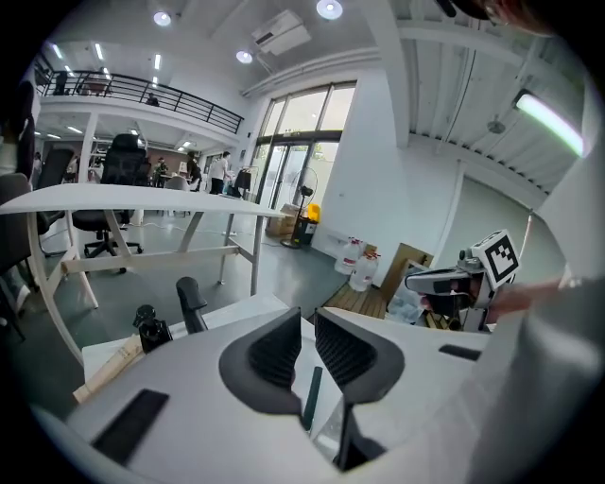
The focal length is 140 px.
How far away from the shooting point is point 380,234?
2.37 meters

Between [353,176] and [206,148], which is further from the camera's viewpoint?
[206,148]

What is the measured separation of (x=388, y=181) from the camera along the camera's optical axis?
222.2 centimetres

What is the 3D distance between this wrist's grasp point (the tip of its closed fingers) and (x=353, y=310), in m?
1.58

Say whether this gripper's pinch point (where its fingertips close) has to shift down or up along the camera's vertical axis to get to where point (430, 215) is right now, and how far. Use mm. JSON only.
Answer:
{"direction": "up", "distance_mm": 449}

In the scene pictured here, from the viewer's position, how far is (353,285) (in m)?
1.89

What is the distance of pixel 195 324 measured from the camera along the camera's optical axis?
20.0 cm

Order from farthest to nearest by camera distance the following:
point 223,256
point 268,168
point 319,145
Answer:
point 268,168 → point 319,145 → point 223,256

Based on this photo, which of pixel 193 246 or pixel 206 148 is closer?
pixel 193 246

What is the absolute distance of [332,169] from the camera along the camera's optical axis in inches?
108.43

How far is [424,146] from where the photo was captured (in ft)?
5.86

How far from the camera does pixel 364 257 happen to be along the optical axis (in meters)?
1.88

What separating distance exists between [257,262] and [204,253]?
310mm

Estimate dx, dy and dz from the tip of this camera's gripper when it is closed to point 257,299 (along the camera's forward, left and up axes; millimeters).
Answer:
(360, 177, -160)

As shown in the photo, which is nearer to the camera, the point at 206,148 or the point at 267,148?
the point at 267,148

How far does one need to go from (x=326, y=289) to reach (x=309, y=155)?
3.23m

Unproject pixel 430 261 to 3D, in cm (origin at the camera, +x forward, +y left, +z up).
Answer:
(189.2, -205.8, -36.9)

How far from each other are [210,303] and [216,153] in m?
7.10

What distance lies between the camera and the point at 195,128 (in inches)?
125.71

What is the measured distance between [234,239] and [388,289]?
272.9 centimetres

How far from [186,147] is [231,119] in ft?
8.22

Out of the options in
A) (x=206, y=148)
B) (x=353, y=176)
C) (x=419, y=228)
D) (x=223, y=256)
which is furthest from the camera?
(x=206, y=148)

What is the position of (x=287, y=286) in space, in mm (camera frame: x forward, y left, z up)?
(1398, 176, -486)

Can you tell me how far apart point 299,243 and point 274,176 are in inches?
95.40

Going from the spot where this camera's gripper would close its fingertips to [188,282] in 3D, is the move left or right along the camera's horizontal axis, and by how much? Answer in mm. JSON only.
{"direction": "left", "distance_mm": 229}

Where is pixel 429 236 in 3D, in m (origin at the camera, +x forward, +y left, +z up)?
(1.921, -2.051, 0.037)

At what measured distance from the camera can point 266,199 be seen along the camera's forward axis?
166.40 inches
